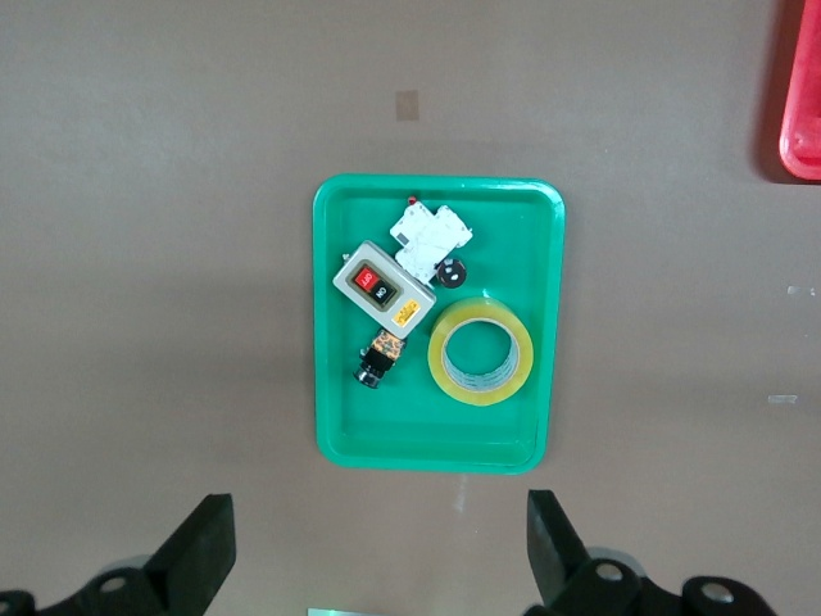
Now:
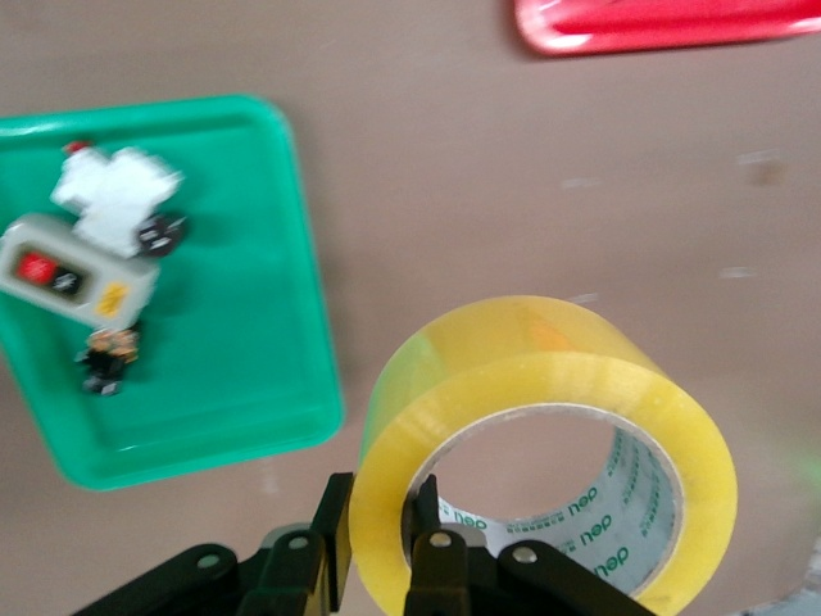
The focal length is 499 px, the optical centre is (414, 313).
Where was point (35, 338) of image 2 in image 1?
[334, 332]
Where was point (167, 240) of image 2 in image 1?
[457, 276]
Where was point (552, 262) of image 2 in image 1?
[762, 358]
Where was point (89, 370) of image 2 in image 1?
[362, 364]
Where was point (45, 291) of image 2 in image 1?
[366, 297]
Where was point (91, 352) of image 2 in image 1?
[370, 351]
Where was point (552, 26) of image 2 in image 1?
[796, 156]
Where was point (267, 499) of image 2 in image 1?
[453, 516]
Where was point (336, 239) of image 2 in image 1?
[574, 301]
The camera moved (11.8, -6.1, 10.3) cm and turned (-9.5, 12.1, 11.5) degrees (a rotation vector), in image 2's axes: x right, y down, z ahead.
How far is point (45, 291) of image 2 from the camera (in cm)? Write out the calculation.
In image 1: (366, 297)
Lens distortion: small
With the camera's turn undone = (366, 297) rotated by (9.5, -12.1, -11.5) degrees = (243, 232)
Shift in x = 243 - 45 = 198 px
Pixels from centre = 243 - 414 = -171 px
Depth = (focal length · move right - pixels from centre · move ahead) / shift = (499 · 11.8 - (-171) · 10.3) / 198 = (5888.2 - (-1761.3)) / 198 = 7649.5 / 198 = 38.6 cm
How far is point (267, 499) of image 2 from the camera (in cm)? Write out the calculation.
In image 1: (453, 516)
Lens distortion: small
With the camera's turn undone = (453, 516) rotated by (9.5, -12.1, -11.5) degrees = (378, 424)
Shift in x = 378 - 267 = 111 px
Pixels from centre = 378 - 414 = -36 px
Depth = (focal length · move right - pixels from centre · move ahead) / shift = (499 · 11.8 - (-36) · 10.3) / 111 = (5888.2 - (-370.8)) / 111 = 6259 / 111 = 56.4 cm
